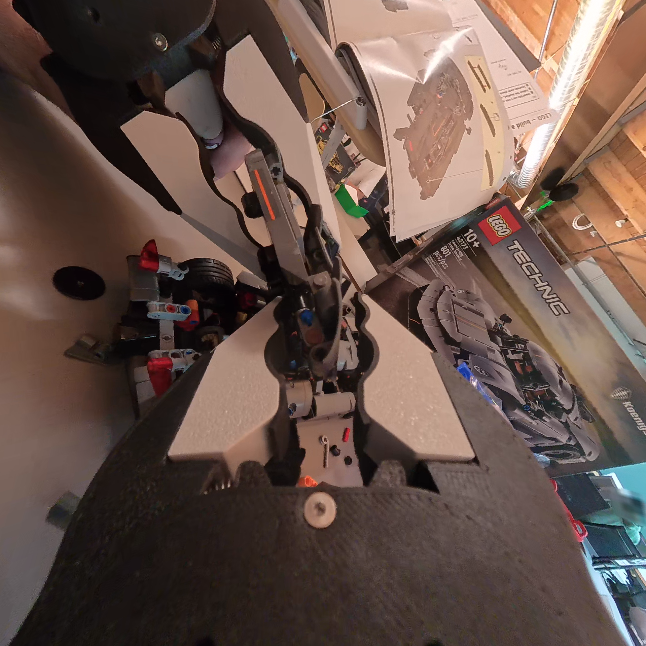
From the viewpoint of this photo, the point at [563, 86] is 2675 mm away.
Of the point at [156, 548] and the point at [186, 431], the shallower in depth is the point at [156, 548].
Given the point at [420, 384] and the point at [124, 236], the farther one from the lens is the point at [124, 236].
Going straight from the point at [325, 429] to the point at [124, 236] covers 234 mm.
In camera coordinates, the point at [325, 429] has a depth of 260 mm.
